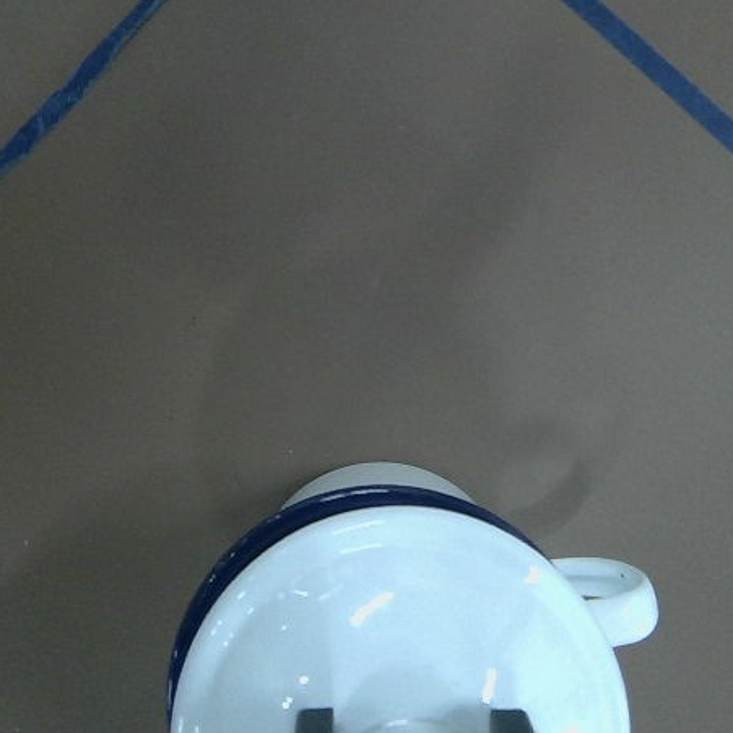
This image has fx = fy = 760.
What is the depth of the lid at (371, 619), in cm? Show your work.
Physical span ≈ 9.1 cm
Edges: (200, 619), (594, 619)
Span in the image = 594 − 200 = 394 px
Depth = focal length × physical span ÷ span in the image = 760 × 9.1 ÷ 394 = 17.6 cm
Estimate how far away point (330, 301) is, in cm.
28.8
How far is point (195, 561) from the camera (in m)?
0.29
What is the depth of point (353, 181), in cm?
28.9
